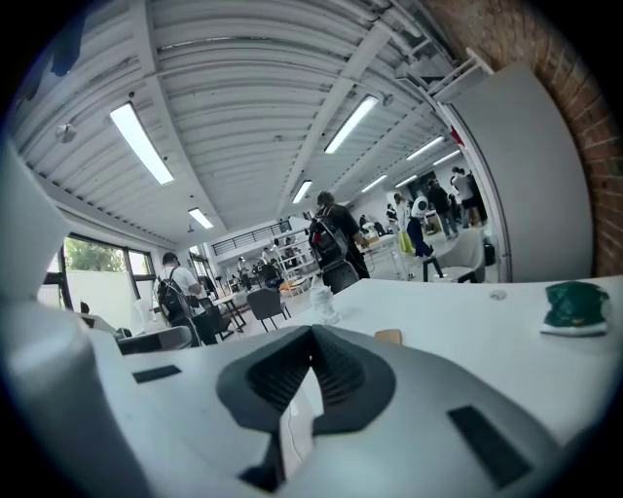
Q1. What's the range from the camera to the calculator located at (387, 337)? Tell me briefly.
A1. Maybe 0.34 m.

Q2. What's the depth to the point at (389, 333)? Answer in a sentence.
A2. It's about 0.35 m away.

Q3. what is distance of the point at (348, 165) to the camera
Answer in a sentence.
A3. Its depth is about 3.91 m.

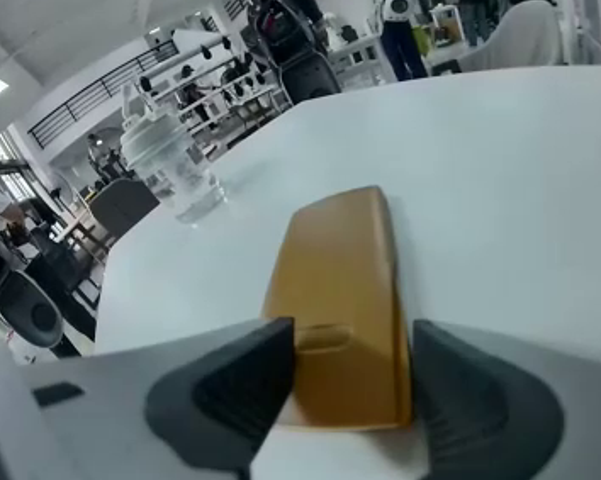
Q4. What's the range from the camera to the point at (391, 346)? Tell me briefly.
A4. Maybe 0.09 m.

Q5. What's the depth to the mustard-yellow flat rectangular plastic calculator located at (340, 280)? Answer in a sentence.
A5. It's about 0.12 m away.

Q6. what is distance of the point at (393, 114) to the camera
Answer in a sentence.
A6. Its depth is about 0.31 m.

